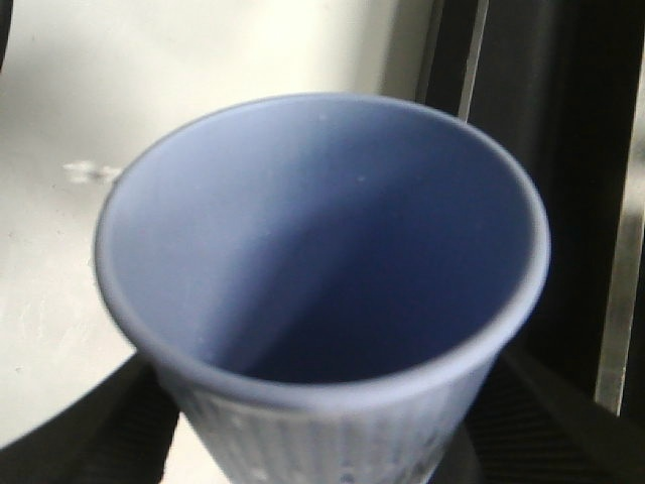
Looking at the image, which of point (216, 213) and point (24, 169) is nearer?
point (216, 213)

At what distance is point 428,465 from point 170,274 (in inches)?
2.68

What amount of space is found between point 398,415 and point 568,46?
348 mm

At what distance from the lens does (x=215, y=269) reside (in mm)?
127

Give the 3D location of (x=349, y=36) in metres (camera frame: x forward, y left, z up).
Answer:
(0.390, -0.018, 0.153)

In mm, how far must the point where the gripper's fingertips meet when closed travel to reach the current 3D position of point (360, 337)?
40

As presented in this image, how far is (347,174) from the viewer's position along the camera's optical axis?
0.129 m

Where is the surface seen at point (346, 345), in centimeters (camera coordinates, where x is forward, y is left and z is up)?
(15.9, -0.6, -3.7)

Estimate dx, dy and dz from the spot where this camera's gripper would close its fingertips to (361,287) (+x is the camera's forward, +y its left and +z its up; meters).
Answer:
(0.030, -0.010, 0.015)

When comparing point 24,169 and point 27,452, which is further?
point 24,169

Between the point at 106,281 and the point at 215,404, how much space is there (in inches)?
1.14

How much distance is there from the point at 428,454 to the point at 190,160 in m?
0.079

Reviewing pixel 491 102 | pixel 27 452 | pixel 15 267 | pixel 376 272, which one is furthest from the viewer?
pixel 15 267

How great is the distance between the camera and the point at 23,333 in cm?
36.3

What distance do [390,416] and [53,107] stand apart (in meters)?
0.394

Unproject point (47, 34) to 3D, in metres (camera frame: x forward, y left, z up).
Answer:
(0.381, 0.213, 0.151)

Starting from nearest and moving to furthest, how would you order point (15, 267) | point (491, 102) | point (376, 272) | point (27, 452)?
point (27, 452), point (376, 272), point (491, 102), point (15, 267)

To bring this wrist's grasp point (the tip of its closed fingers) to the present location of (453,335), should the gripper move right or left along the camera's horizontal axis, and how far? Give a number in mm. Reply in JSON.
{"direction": "right", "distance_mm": 31}

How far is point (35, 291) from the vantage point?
36.6cm

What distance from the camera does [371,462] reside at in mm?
82

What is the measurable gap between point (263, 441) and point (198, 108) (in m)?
0.343

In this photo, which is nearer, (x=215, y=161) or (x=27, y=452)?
(x=27, y=452)

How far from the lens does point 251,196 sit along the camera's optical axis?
12.7 centimetres

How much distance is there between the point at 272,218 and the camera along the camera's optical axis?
0.441ft

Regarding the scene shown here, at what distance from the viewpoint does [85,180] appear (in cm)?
37.3

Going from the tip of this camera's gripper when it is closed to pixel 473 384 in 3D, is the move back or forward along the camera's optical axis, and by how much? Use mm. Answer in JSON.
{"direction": "back", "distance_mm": 35}

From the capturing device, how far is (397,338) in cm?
14.8
